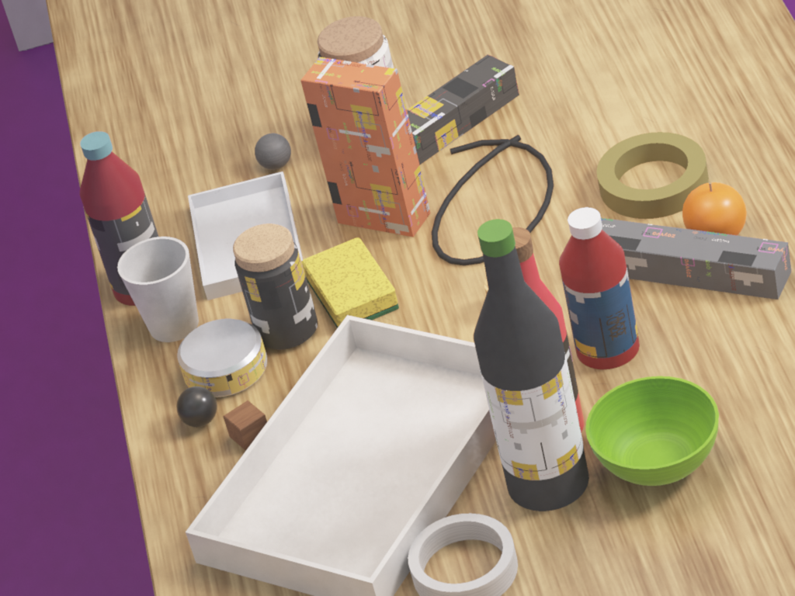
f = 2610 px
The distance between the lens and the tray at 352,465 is 2.5 meters.
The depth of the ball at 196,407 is 2.5 meters.
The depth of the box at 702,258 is 2.5 meters.
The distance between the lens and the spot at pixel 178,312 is 2.6 meters.
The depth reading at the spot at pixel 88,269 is 4.0 meters.
